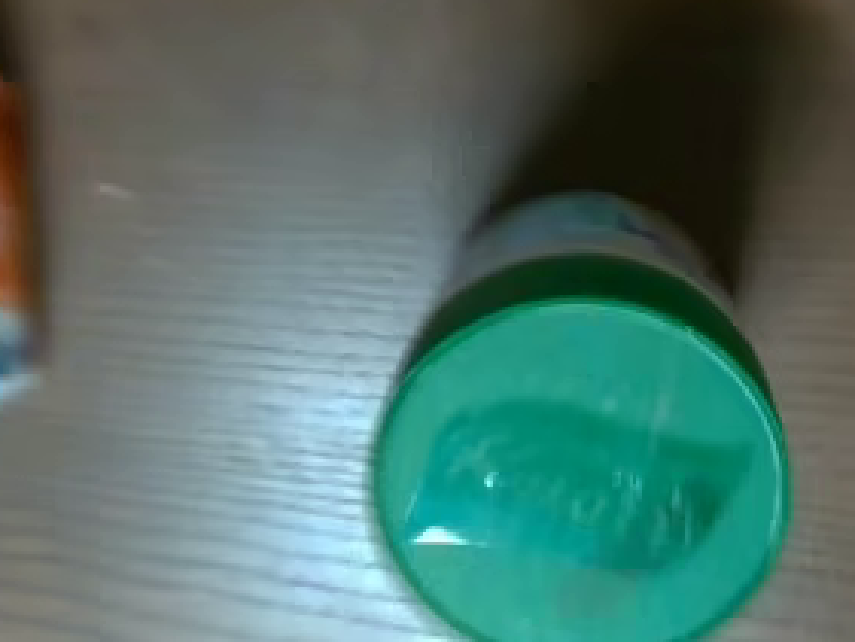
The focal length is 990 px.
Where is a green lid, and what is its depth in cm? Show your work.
Location: (582, 448)
Edge pixels: (375, 480), (786, 480)
Size in the image = 786 - 375 = 411 px
Real size ~ 6.3 cm
Depth = focal length * real size / size in the image = 990 * 6.3 / 411 = 15.2 cm
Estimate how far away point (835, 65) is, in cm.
20.1
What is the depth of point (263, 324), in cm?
23.7
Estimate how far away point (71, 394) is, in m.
0.25
